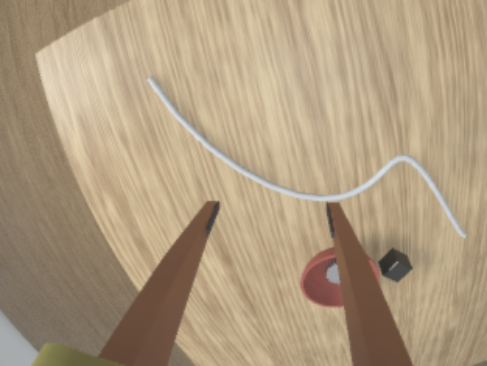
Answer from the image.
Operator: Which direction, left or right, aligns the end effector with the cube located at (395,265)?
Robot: right
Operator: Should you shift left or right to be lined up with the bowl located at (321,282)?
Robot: right
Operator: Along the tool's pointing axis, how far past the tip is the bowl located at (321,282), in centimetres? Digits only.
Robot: 10.2
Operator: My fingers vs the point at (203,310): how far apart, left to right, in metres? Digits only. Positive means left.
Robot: 0.110
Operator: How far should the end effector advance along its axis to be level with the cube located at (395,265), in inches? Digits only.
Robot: 3.3
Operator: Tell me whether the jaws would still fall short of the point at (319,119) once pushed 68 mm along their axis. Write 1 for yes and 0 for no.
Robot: 1
